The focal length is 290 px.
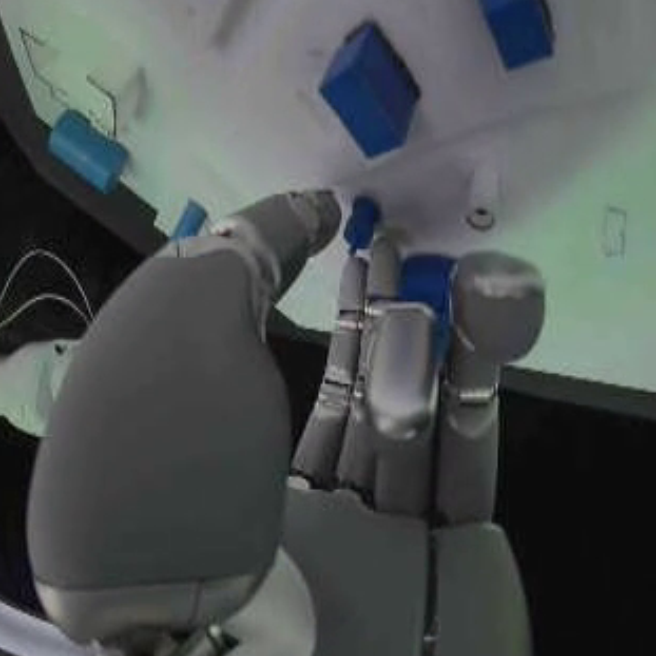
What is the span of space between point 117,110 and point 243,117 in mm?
69

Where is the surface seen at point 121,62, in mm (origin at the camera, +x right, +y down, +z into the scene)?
(-91, -101, 86)

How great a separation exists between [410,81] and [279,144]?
0.213 feet

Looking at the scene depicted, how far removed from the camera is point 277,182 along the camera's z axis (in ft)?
0.45

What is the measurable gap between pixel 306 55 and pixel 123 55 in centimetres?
9.5

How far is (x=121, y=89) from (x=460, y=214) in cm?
15.6

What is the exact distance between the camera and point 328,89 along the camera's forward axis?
0.06 metres

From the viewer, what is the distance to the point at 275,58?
7.6cm

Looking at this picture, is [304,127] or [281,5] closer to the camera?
[281,5]

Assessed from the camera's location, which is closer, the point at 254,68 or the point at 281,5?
the point at 281,5

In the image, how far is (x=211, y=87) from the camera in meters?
0.10

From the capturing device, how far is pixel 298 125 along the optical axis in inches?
3.91

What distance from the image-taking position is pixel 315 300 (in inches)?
10.11

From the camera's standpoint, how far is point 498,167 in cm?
7.9

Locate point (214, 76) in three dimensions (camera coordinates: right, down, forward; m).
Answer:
(-0.042, -0.081, 0.091)

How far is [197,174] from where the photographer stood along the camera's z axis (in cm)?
15.8

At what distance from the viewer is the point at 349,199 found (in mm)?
127

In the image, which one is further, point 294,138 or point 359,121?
point 294,138

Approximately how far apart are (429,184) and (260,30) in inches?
2.83

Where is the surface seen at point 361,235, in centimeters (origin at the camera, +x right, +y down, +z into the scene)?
(1.5, -3.2, 12.3)

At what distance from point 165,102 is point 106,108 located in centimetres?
3.2
